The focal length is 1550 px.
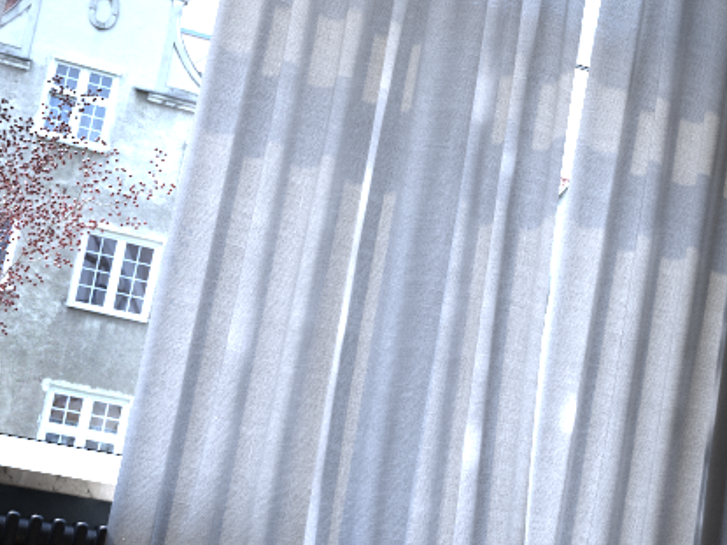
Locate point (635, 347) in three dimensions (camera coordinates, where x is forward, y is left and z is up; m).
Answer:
(3.68, -0.65, -0.18)

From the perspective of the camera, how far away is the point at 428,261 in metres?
3.52

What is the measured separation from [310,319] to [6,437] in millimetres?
763

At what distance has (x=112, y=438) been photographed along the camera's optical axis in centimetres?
373

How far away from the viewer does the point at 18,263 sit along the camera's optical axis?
3.52 m

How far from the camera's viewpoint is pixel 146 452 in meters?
3.35

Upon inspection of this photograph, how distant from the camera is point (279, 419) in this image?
3443 mm

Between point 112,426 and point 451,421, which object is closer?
point 451,421

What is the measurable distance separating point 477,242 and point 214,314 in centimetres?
61

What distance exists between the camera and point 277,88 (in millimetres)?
3545

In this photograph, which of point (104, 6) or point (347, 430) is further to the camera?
point (104, 6)

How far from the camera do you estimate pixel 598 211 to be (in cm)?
369

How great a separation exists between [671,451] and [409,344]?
0.71 m

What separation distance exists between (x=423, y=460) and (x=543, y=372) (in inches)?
14.5

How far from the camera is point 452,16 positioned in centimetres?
367

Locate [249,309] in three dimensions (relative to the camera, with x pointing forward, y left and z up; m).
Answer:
(3.46, 0.24, -0.08)

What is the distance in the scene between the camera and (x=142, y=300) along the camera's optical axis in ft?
12.5

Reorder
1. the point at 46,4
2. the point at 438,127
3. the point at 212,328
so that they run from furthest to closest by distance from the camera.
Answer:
the point at 46,4 → the point at 438,127 → the point at 212,328

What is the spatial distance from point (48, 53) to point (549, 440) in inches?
59.0

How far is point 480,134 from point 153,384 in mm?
941

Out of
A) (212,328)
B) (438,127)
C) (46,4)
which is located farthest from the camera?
(46,4)

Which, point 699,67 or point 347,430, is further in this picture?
point 699,67

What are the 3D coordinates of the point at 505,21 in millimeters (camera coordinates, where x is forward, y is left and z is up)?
(3651, -334, 588)
